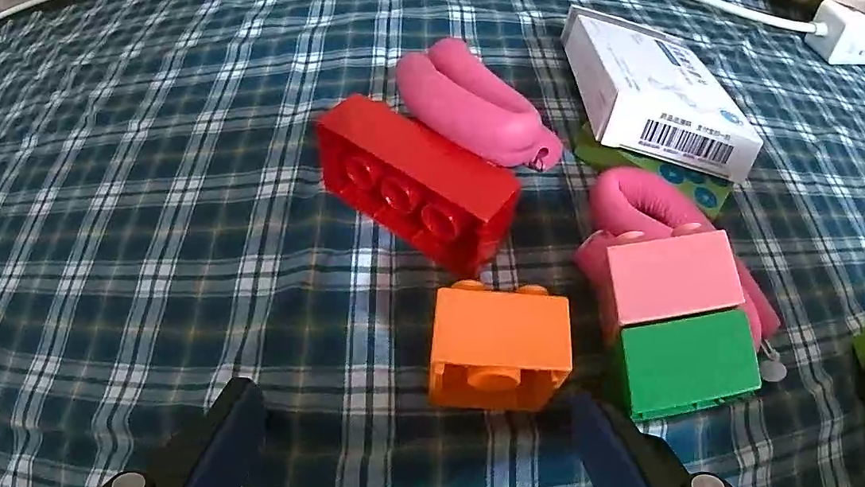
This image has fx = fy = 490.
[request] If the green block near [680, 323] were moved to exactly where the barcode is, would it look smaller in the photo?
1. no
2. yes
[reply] 2
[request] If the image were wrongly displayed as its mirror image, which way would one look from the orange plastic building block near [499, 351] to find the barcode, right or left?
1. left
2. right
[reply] 1
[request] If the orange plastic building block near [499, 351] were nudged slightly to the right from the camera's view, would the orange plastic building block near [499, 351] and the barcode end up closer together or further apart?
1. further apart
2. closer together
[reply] 2
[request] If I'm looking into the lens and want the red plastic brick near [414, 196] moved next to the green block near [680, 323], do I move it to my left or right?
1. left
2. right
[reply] 1
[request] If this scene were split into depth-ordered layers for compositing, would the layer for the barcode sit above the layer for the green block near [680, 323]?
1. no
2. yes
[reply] 1
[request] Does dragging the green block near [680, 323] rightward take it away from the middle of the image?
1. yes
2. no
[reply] 1
